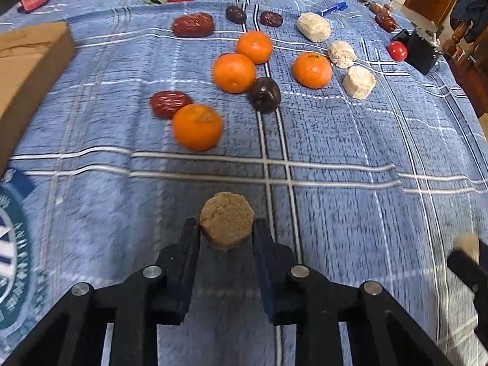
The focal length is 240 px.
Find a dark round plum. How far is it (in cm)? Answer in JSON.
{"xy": [265, 94], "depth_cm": 17.2}
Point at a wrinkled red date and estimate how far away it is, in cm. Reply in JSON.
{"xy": [169, 103], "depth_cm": 16.4}
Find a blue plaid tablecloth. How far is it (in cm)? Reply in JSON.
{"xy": [346, 141], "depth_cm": 18.0}
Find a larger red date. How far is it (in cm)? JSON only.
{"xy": [193, 25], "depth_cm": 21.5}
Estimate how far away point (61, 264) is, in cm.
11.5
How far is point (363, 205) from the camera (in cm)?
15.5
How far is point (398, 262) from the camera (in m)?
0.13
